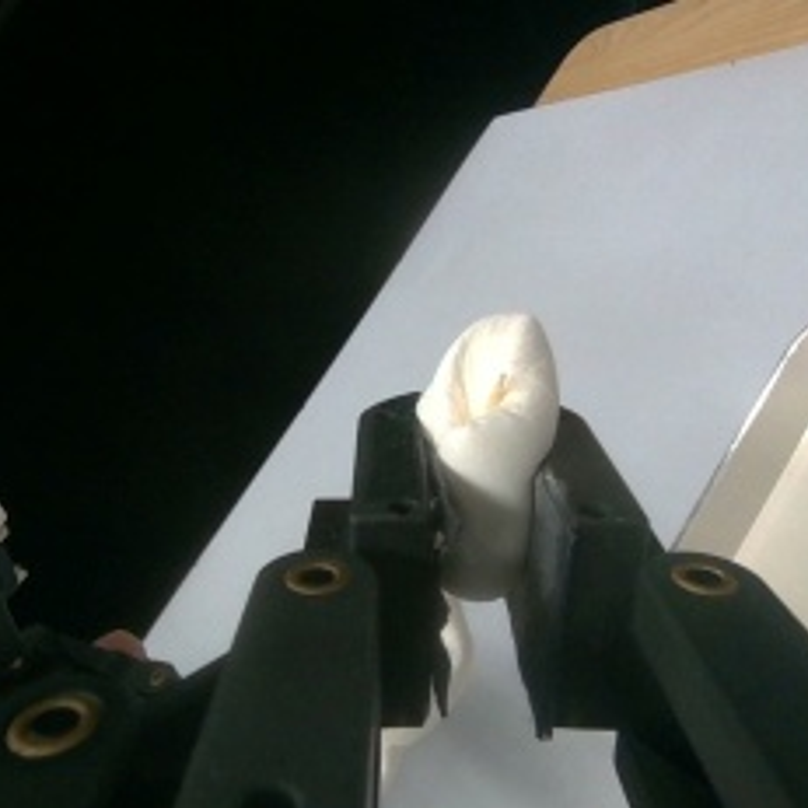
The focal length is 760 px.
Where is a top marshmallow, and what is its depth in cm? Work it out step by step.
Location: (491, 459)
Edges: (435, 456), (547, 456)
Size in pixels = 547 - 435 = 112 px
True size: about 1.4 cm
Depth = focal length * true size / size in pixels = 760 * 1.4 / 112 = 9.5 cm
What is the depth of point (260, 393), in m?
0.98
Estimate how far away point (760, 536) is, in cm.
22.9
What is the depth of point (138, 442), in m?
0.96
